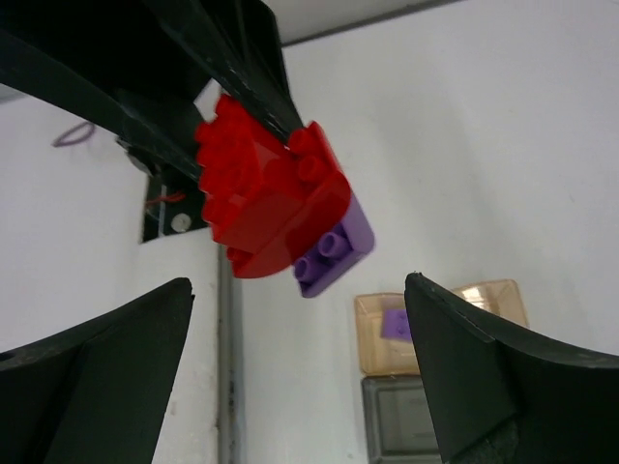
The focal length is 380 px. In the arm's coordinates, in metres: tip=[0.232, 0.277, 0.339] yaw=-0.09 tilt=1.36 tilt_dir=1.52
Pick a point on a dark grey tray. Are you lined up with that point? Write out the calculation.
Dark grey tray: pixel (398, 422)
Spot straight below the gripper: (298, 284)
Error right in the picture ≈ 0.034 m
Error up in the picture ≈ -0.044 m
Picture right, in the arm's axes = (cos(yaw), sin(yaw)) = (cos(-0.09), sin(-0.09)) = (0.996, -0.090)
Picture up, in the arm's axes = (-sin(yaw), cos(yaw)) = (0.090, 0.996)
Move = error right × picture right + error up × picture up = 0.034 × (0.996, -0.090) + (-0.044) × (0.090, 0.996) = (0.030, -0.047) m
Goal = tip + move = (0.232, 0.277) + (0.030, -0.047) = (0.262, 0.230) m
Distance to move = √(0.030² + (-0.047)²) = 0.056 m
Lined up (within 0.02 m)? 0.056 ≥ 0.02, so no
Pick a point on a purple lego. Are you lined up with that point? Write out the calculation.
Purple lego: pixel (338, 250)
Spot straight below the gripper: (298, 284)
Error right in the picture ≈ 0.017 m
Error up in the picture ≈ 0.008 m
Picture right, in the arm's axes = (cos(yaw), sin(yaw)) = (cos(-0.09), sin(-0.09)) = (0.996, -0.090)
Picture up, in the arm's axes = (-sin(yaw), cos(yaw)) = (0.090, 0.996)
Move = error right × picture right + error up × picture up = 0.017 × (0.996, -0.090) + 0.008 × (0.090, 0.996) = (0.018, 0.006) m
Goal = tip + move = (0.232, 0.277) + (0.018, 0.006) = (0.250, 0.283) m
Distance to move = √(0.018² + 0.006²) = 0.019 m
Lined up (within 0.02 m)? 0.019 < 0.02, so yes
